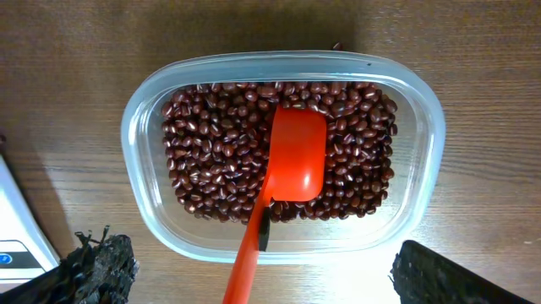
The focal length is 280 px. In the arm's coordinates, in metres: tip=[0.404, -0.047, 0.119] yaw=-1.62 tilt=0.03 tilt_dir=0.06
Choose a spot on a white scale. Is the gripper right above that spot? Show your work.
White scale: pixel (29, 257)
Where the gripper would land: (268, 181)
Error right in the picture ≈ -0.218 m
Error up in the picture ≈ -0.116 m
Picture right, in the arm's axes = (cos(yaw), sin(yaw)) = (cos(-1.62), sin(-1.62)) = (-0.049, -0.999)
Picture up, in the arm's axes = (-sin(yaw), cos(yaw)) = (0.999, -0.049)
Move = error right × picture right + error up × picture up = -0.218 × (-0.049, -0.999) + (-0.116) × (0.999, -0.049) = (-0.105, 0.223) m
Target = tip + move = (0.404, -0.047) + (-0.105, 0.223) = (0.299, 0.176) m
Length of the move = √((-0.105)² + 0.223²) = 0.246 m
Lined up (within 0.02 m)? 0.246 ≥ 0.02, so no
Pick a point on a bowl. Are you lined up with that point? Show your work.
Bowl: pixel (307, 241)
Where the gripper would land: (268, 181)
Error right in the picture ≈ 0.025 m
Error up in the picture ≈ -0.052 m
Picture right, in the arm's axes = (cos(yaw), sin(yaw)) = (cos(-1.62), sin(-1.62)) = (-0.049, -0.999)
Picture up, in the arm's axes = (-sin(yaw), cos(yaw)) = (0.999, -0.049)
Move = error right × picture right + error up × picture up = 0.025 × (-0.049, -0.999) + (-0.052) × (0.999, -0.049) = (-0.053, -0.022) m
Target = tip + move = (0.404, -0.047) + (-0.053, -0.022) = (0.351, -0.069) m
Length of the move = √((-0.053)² + (-0.022)²) = 0.057 m
Lined up (within 0.02 m)? 0.057 ≥ 0.02, so no
